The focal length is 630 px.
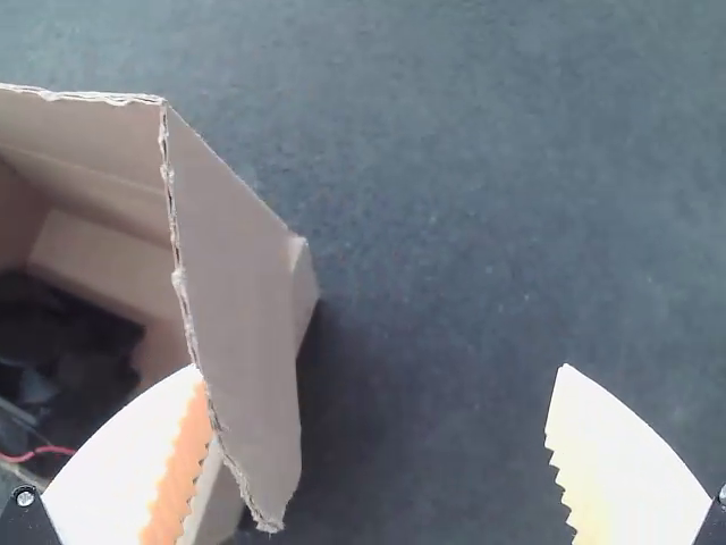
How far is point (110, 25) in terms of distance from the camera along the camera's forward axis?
1.180 ft

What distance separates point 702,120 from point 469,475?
0.273 meters

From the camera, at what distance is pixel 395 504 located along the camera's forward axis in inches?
11.09

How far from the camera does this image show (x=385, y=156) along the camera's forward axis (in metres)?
0.332

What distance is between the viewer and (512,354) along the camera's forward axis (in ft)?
0.993

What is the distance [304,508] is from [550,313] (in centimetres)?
15.6

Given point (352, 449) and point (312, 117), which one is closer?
point (352, 449)

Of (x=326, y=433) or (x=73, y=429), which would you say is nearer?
(x=73, y=429)

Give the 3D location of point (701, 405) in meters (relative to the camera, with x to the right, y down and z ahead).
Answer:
(0.184, 0.067, 0.296)

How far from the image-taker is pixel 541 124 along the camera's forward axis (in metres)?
0.340

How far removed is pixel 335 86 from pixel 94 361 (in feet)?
0.662

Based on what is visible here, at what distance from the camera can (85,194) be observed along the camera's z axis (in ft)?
0.881

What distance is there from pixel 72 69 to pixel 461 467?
342 mm

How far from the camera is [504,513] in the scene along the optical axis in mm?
281

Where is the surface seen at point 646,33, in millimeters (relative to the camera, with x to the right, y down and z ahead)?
(194, -178, 366)

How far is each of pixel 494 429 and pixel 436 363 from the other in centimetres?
4.3

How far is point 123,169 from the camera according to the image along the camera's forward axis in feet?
0.713

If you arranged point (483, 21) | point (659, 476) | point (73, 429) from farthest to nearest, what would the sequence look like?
1. point (483, 21)
2. point (73, 429)
3. point (659, 476)

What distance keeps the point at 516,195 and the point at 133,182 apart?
7.81 inches

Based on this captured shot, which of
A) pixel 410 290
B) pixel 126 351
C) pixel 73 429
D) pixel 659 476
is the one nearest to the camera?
pixel 659 476

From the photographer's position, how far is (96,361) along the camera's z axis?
0.257 meters

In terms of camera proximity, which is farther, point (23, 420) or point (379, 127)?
point (379, 127)

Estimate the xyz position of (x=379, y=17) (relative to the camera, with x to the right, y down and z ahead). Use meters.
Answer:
(0.005, -0.168, 0.360)
